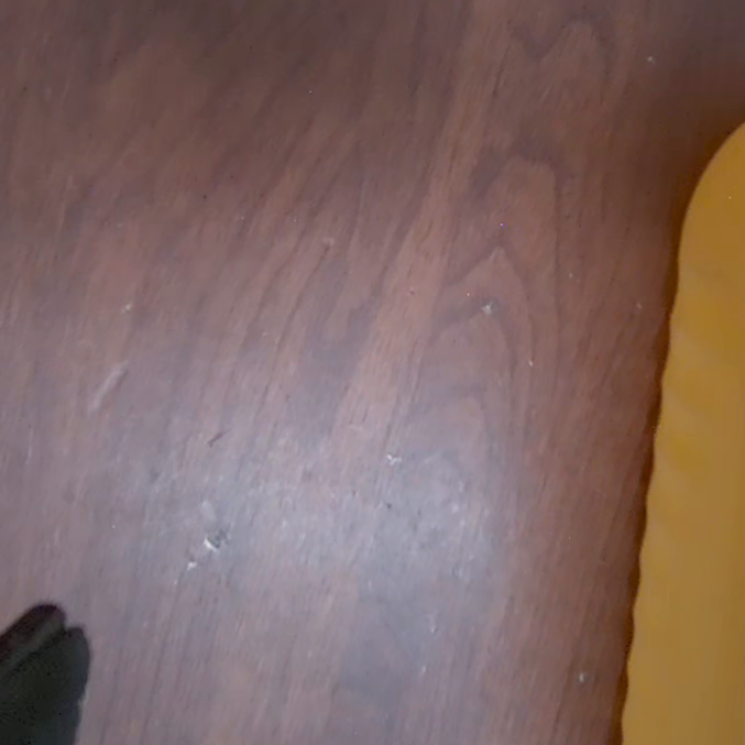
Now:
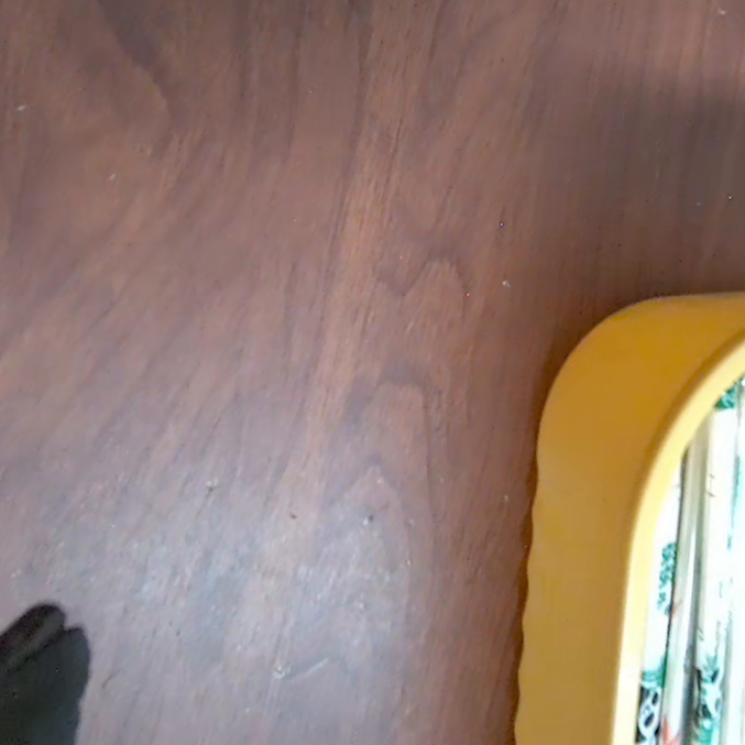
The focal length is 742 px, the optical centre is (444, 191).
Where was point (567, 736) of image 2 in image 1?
[713, 539]
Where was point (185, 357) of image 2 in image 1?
[308, 93]
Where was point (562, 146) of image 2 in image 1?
out of view
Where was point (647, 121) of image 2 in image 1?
out of view
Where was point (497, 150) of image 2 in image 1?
out of view
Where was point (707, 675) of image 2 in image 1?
out of view
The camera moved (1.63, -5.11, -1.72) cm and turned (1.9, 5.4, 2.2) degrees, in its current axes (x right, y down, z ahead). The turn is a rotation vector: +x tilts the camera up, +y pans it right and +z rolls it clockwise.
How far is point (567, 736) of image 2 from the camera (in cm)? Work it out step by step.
Same point in image 1: (713, 539)
Lens distortion: small, but non-square pixels can throw off triangulation
Depth ≈ 18.4 cm
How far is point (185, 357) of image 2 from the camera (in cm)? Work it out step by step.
Same point in image 1: (308, 93)
Lens distortion: small, but non-square pixels can throw off triangulation
Depth ≈ 18.0 cm
